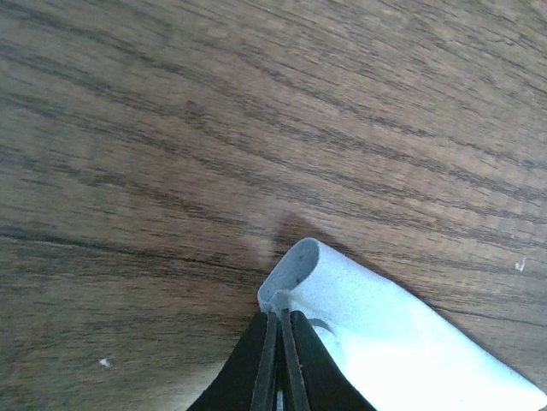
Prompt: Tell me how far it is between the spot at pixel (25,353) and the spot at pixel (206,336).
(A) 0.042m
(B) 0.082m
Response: (A)

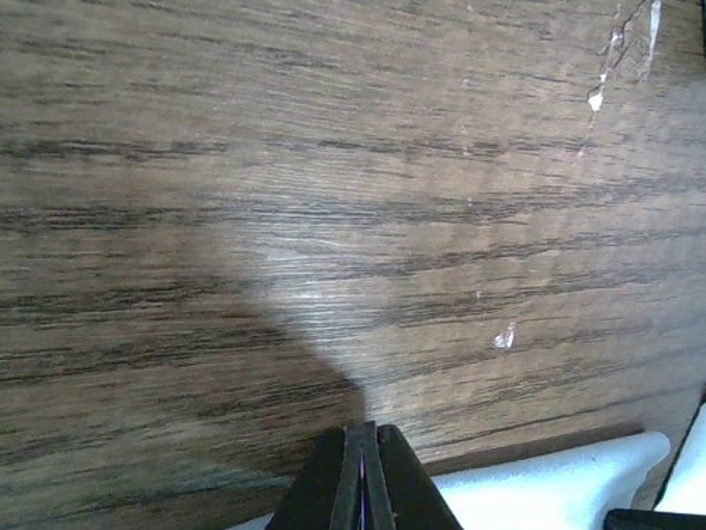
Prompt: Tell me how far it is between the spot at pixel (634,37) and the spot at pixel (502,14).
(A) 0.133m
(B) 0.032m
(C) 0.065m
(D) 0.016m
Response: (B)

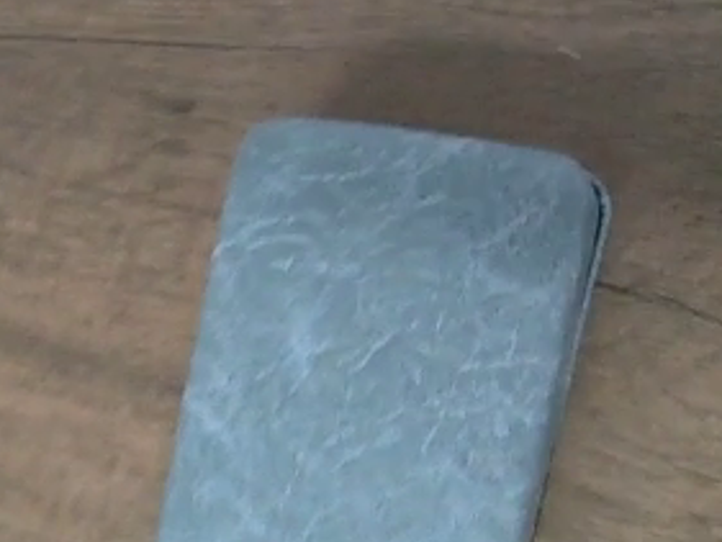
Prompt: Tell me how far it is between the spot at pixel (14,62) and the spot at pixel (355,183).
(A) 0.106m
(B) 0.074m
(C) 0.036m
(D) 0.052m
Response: (A)

